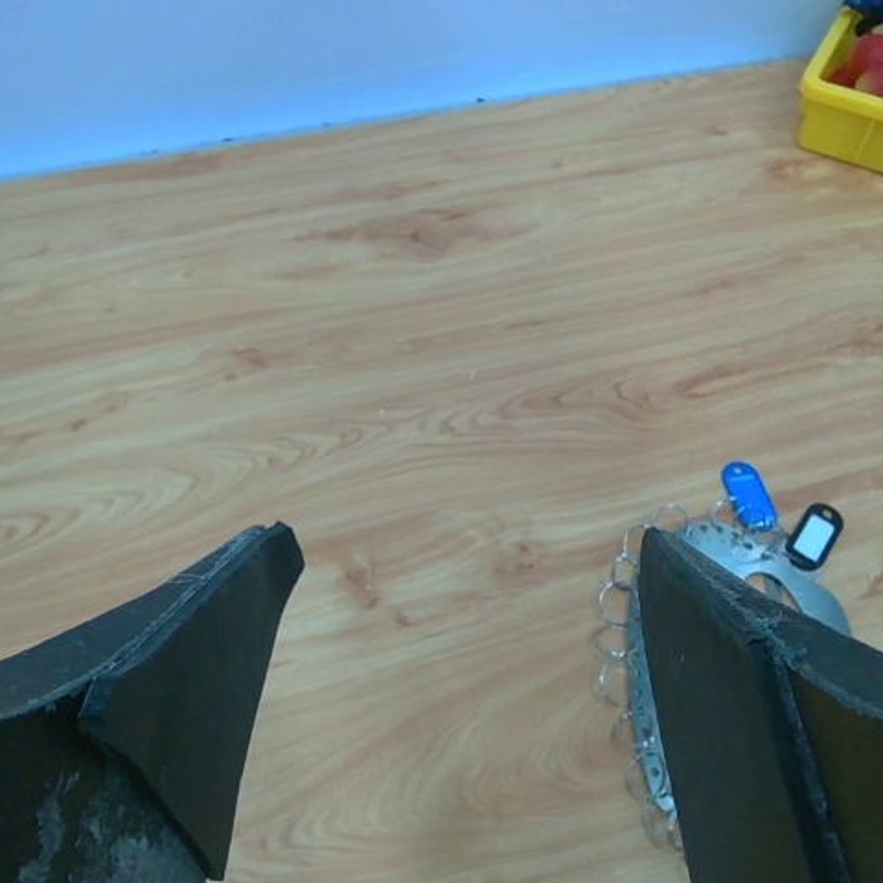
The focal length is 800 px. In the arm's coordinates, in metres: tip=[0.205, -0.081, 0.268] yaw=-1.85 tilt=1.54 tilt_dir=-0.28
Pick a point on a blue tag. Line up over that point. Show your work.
Blue tag: at (740, 477)
Going straight down, the gripper lands at: (460, 835)
Offset right in the image ≈ 0.163 m
Offset up in the image ≈ 0.189 m
Image right, in the arm's axes = (cos(yaw), sin(yaw)) = (cos(-1.85), sin(-1.85)) = (-0.276, -0.961)
Image up, in the arm's axes = (-sin(yaw), cos(yaw)) = (0.961, -0.276)
Move = offset right × image right + offset up × image up = 0.163 × (-0.276, -0.961) + 0.189 × (0.961, -0.276) = (0.137, -0.209) m
Target = tip + move = (0.205, -0.081) + (0.137, -0.209) = (0.342, -0.290) m
Length of the move = √(0.137² + (-0.209)²) = 0.250 m
Already lined up (within 0.02 m)? 0.250 ≥ 0.02, so no
